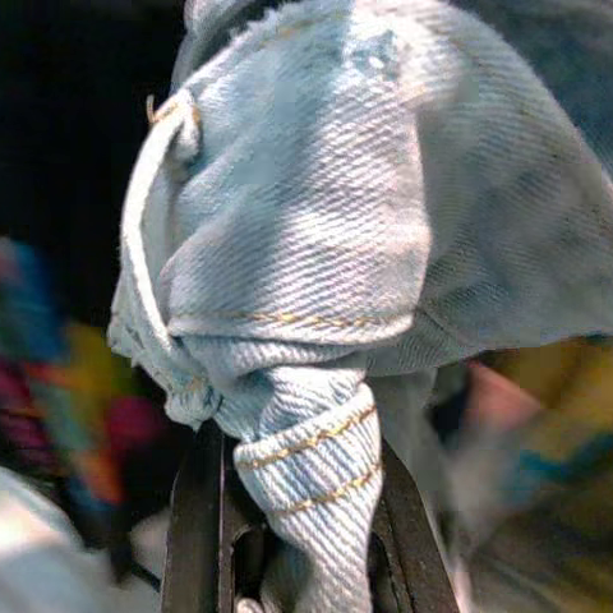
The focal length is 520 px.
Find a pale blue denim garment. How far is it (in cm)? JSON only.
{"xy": [336, 256], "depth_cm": 6.1}
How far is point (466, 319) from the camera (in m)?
0.093
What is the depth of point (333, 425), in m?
0.062
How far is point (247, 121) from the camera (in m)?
0.069
